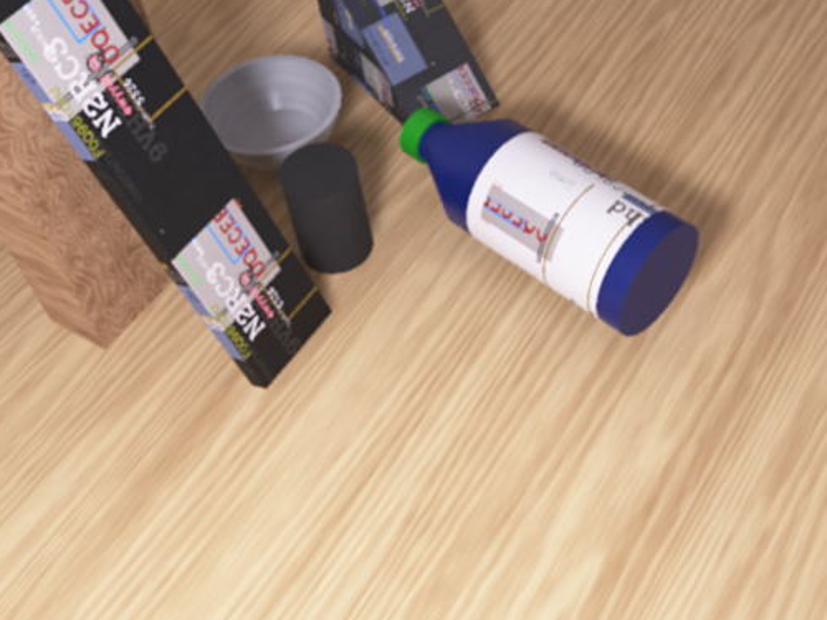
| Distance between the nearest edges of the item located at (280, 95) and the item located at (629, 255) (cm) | 5 |
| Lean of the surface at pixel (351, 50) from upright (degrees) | 0 |
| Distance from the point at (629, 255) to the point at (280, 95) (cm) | 28 |
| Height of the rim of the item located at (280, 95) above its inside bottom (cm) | 3 |
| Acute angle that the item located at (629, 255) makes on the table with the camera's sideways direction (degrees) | 45 |
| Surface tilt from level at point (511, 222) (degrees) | 60 |
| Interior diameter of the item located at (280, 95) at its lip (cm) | 8 |
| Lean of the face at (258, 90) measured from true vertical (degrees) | 30 |
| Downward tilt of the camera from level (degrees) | 52 |
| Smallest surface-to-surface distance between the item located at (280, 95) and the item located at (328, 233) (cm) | 3 |
